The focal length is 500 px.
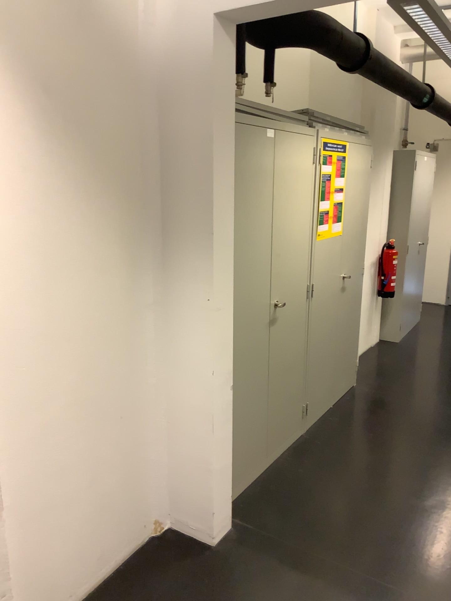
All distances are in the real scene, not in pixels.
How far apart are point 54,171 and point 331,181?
204 cm

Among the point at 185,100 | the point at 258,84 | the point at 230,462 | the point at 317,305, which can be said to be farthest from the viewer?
the point at 317,305

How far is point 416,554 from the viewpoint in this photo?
2195 mm

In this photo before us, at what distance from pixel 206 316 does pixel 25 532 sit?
1.00m

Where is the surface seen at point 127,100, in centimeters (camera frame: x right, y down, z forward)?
(-36, -72, 186)

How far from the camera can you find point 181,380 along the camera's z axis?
7.13ft

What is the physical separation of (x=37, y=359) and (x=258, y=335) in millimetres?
1252

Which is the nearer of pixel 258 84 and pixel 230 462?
pixel 258 84

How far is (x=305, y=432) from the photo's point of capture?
3.27 m

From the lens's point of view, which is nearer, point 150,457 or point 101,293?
point 101,293

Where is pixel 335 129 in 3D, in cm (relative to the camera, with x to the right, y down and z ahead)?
(71, -105, 319)

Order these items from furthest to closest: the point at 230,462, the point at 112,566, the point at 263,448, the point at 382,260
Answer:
1. the point at 382,260
2. the point at 263,448
3. the point at 230,462
4. the point at 112,566

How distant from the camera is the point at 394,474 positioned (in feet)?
9.17

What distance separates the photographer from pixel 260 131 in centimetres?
241

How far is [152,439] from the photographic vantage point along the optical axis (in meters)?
2.29

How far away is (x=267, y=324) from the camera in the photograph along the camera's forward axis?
2.70 m

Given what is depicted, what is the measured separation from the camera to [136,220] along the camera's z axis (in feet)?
6.48

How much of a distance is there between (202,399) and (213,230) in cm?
72

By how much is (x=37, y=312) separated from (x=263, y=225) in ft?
4.13

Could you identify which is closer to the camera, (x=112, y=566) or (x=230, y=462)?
(x=112, y=566)

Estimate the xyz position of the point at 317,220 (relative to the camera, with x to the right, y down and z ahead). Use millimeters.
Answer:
(573, -453, 3092)

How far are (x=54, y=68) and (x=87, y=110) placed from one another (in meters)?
0.17

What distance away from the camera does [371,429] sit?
130 inches
